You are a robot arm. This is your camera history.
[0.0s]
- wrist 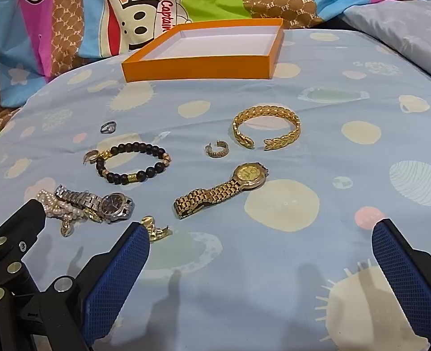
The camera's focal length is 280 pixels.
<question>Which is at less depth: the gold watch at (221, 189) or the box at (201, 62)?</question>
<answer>gold watch</answer>
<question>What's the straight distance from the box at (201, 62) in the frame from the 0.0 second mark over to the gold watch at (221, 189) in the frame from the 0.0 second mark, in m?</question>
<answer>0.188</answer>
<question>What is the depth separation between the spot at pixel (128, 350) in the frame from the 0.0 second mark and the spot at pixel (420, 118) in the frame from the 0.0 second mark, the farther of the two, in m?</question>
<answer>0.084</answer>
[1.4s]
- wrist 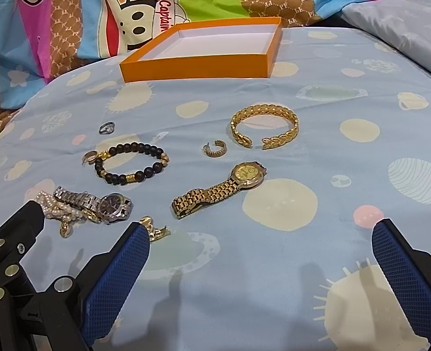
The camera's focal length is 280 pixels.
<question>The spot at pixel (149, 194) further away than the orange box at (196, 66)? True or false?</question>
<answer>False</answer>
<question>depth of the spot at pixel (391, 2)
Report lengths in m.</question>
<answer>0.415</answer>
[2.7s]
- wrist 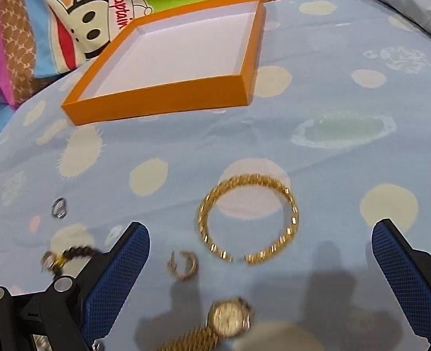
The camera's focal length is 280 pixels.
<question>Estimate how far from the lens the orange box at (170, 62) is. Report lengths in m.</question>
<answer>0.306</answer>
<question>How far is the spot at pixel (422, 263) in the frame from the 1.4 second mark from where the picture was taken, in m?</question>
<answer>0.068</answer>
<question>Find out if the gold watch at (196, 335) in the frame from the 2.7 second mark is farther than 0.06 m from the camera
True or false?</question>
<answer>True</answer>
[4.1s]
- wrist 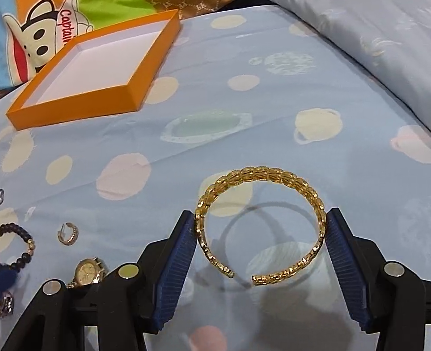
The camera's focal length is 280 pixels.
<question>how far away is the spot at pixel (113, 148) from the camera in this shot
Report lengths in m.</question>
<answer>0.233</answer>
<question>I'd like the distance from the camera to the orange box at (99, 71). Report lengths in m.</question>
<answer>0.343</answer>
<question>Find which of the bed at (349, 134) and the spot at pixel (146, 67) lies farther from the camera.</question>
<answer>spot at pixel (146, 67)</answer>
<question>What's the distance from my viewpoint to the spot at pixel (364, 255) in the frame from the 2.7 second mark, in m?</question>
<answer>0.128</answer>
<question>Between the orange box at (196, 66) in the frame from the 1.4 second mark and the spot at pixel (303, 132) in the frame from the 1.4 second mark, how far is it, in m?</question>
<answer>0.165</answer>
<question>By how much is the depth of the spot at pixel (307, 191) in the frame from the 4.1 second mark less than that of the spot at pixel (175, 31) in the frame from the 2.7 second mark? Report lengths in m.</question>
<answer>0.228</answer>
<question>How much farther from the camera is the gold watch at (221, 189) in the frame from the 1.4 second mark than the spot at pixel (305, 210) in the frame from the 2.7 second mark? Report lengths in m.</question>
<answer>0.040</answer>
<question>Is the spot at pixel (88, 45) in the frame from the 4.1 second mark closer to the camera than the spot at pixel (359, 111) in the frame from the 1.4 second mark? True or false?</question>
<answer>False</answer>
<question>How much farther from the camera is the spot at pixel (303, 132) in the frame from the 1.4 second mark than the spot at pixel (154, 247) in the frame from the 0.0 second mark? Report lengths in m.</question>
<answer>0.052</answer>
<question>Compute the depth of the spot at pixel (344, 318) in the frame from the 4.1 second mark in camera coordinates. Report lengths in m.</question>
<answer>0.116</answer>
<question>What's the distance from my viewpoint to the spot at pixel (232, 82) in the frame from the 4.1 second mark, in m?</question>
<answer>0.253</answer>
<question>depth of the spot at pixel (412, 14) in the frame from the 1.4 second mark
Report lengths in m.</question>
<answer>0.357</answer>
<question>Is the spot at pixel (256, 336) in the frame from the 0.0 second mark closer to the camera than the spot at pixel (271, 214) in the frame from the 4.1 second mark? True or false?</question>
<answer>True</answer>
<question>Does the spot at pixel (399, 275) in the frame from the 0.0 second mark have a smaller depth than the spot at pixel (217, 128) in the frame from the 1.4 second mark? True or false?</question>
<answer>True</answer>
